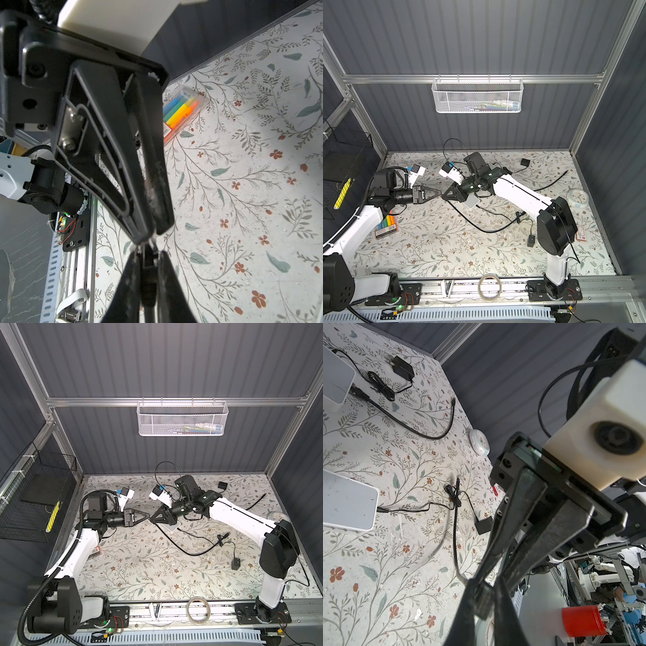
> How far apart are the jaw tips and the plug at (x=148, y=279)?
Roughly 13 mm.
